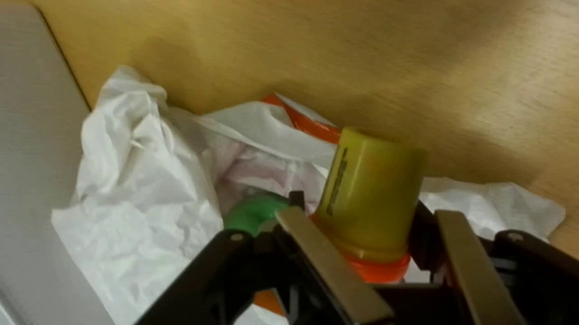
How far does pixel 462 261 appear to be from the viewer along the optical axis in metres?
0.099

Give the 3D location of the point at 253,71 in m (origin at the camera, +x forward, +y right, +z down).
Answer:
(0.281, -0.032, -0.079)

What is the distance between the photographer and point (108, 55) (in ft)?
1.075

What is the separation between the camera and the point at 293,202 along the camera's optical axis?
152mm

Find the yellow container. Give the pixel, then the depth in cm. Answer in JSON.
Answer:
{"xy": [375, 199], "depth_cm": 13.1}

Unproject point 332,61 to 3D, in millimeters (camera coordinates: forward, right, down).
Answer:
(255, 31, -79)

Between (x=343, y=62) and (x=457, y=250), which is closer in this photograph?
(x=457, y=250)

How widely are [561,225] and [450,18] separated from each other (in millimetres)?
174

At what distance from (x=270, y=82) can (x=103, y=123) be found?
0.143 meters

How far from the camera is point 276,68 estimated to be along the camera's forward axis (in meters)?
0.273

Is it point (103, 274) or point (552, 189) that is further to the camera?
point (103, 274)

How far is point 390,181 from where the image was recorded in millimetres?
130

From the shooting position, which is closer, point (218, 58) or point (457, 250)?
point (457, 250)

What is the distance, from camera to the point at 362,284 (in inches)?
3.30

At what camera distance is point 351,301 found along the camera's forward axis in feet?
0.248

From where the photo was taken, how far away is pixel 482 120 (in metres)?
0.236

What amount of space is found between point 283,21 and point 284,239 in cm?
19.5

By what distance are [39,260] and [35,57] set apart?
0.192 m
